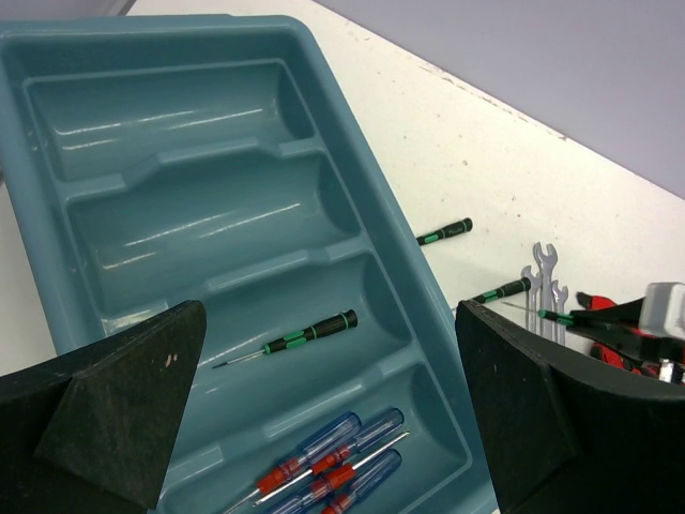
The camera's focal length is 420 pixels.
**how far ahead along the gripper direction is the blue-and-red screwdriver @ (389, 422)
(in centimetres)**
5.5 cm

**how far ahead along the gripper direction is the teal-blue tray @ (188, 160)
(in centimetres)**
22.0 cm

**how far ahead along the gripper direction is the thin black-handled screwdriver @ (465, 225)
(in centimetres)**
29.5 cm

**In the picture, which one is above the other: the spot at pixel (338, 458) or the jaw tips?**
the jaw tips

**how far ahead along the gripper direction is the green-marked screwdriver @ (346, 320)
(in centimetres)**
14.2 cm

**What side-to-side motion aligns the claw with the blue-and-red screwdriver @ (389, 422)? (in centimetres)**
right 4.9 cm

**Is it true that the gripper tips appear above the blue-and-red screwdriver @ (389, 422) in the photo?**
yes

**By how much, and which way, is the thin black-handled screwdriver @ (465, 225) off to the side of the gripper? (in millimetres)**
right 160 mm

